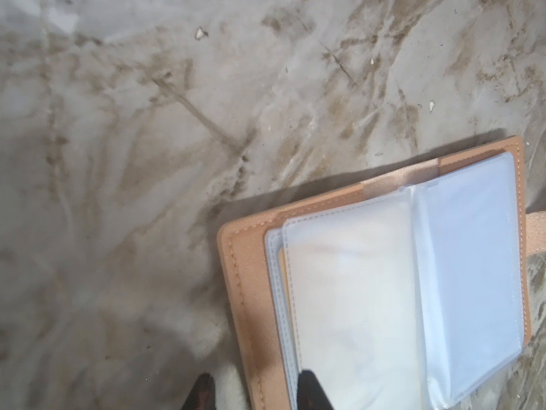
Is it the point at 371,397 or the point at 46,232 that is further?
the point at 371,397

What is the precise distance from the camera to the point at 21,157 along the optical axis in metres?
0.077

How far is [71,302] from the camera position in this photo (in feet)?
0.275

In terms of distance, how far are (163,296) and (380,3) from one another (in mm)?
129

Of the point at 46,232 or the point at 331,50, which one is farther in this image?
the point at 331,50

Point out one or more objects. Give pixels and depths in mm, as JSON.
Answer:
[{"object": "peach-pink card holder", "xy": [397, 297], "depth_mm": 129}]

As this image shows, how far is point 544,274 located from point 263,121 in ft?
0.624

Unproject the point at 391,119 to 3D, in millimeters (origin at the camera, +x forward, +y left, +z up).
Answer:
(133, -48, 32)

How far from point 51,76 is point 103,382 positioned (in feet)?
0.260

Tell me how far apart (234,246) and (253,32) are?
65 millimetres

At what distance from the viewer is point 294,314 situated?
0.109 m

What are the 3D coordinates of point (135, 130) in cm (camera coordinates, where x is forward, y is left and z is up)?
(8.9, 3.9, 2.0)

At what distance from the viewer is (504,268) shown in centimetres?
15.8

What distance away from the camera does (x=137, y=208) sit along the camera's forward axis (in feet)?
0.296

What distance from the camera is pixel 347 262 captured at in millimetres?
118

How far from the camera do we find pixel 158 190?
0.305ft

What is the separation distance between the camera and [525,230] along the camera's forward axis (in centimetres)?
17.1

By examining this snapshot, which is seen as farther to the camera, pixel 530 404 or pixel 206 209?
pixel 530 404
